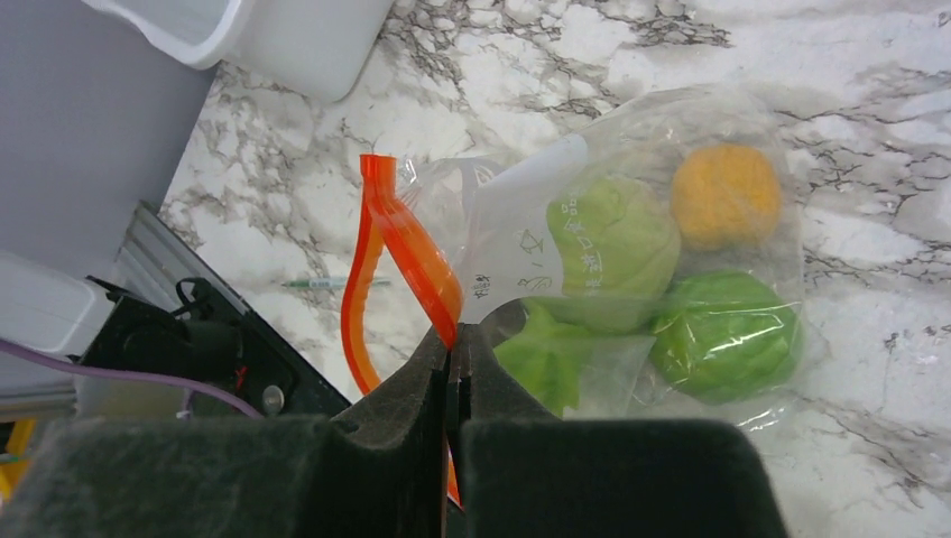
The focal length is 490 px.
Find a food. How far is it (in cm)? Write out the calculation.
Location: (725, 352)
Opposite edges: (725, 271), (725, 401)
Size in pixels = 401 − 271 = 130 px
True size ≈ 6.8 cm
Depth = focal length × true size / size in pixels = 490 × 6.8 / 130 = 25.6 cm
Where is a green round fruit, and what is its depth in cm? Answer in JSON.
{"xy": [622, 254], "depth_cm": 25.3}
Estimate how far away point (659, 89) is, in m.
0.330
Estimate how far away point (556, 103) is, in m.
0.367
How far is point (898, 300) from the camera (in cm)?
25.6
